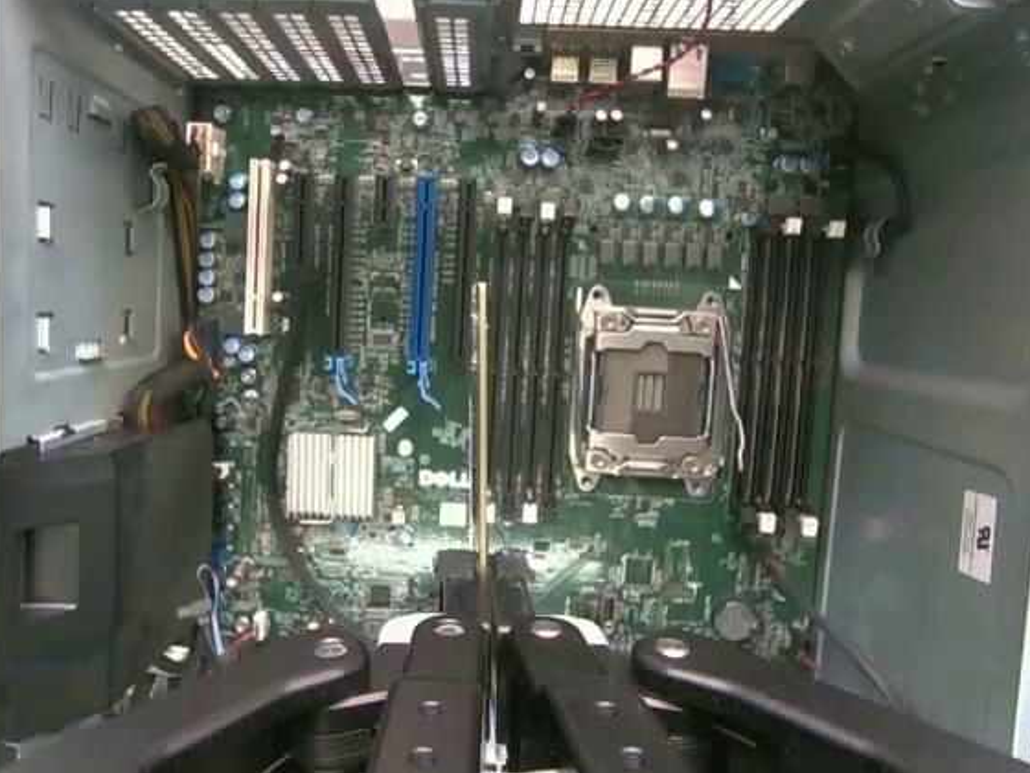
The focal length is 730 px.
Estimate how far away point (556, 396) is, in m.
0.364
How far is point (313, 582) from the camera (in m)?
0.377
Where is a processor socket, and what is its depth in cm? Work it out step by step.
Position in the image: (650, 409)
Endpoints: (646, 477), (652, 308)
Apparent size = sqrt((652 - 646)^2 + (477 - 308)^2) = 169 px
Real size: about 8.4 cm
Distance from the camera = focal length * real size / apparent size = 730 * 8.4 / 169 = 36.3 cm
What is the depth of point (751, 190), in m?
0.355
